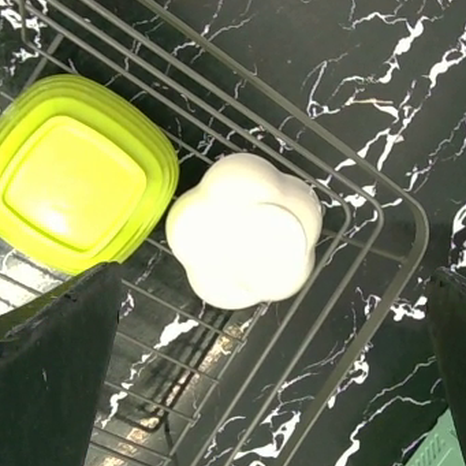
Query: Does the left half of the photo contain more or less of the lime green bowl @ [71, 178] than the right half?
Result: more
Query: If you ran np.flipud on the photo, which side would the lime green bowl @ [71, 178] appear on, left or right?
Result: left
